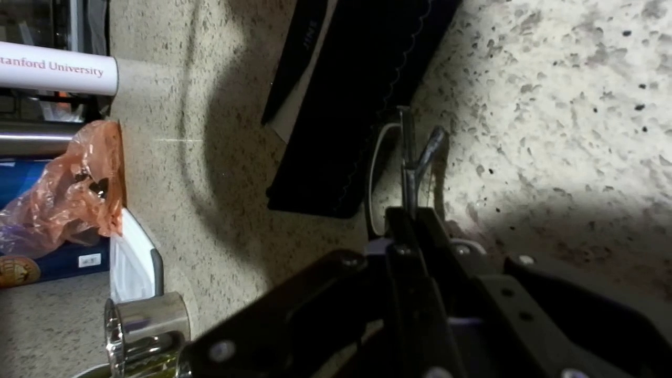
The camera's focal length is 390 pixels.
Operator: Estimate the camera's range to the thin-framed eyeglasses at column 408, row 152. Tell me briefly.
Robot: Looks like 17.6 cm.
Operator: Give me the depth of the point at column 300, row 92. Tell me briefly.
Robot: The camera is 28.8 cm from the point at column 300, row 92.
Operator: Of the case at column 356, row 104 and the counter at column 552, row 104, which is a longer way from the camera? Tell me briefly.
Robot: That would be the case.
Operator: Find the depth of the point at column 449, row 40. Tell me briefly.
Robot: It's roughly 19.5 cm from the lens.
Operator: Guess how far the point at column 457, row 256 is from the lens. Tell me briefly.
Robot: Roughly 12.3 cm from the viewpoint.
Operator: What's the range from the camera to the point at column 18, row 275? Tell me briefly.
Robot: Roughly 75.5 cm from the viewpoint.
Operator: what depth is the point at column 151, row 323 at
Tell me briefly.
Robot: Maybe 49.6 cm.
